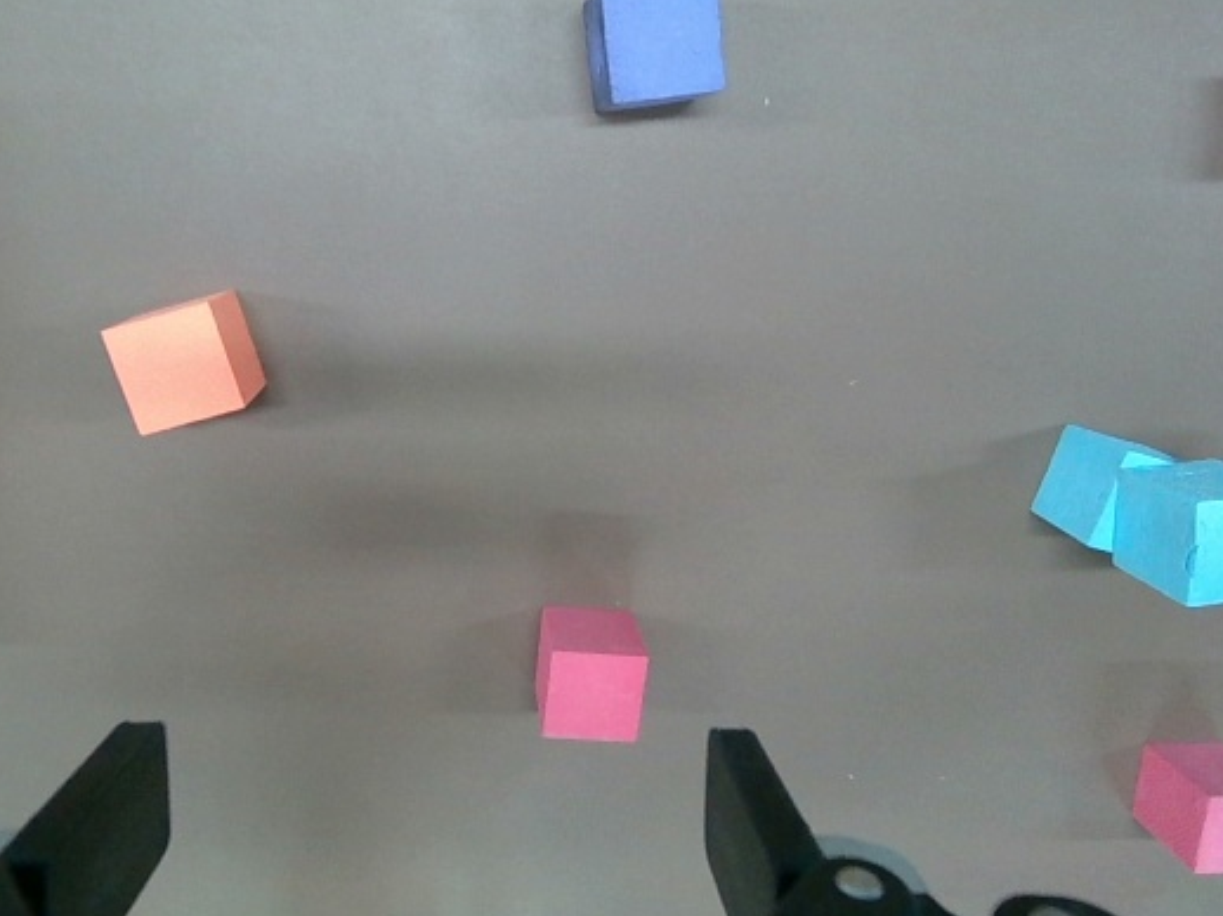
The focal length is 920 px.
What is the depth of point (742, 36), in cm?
51.4
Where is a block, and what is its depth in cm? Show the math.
Pixel: (185, 357)
Edge pixels: (121, 385), (251, 342)
Size in the image = sqrt((251 - 121)^2 + (385 - 342)^2) = 137 px
Real size ≈ 7.3 cm
Depth = focal length * real size / size in the image = 920 * 7.3 / 137 = 49.0 cm
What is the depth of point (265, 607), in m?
0.58
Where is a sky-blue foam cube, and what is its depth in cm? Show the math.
Pixel: (1075, 496)
Edge pixels: (1072, 537), (1120, 440)
Size in the image = sqrt((1120 - 1072)^2 + (537 - 440)^2) = 108 px
Real size ≈ 6.5 cm
Depth = focal length * real size / size in the image = 920 * 6.5 / 108 = 55.4 cm
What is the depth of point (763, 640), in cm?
61.0
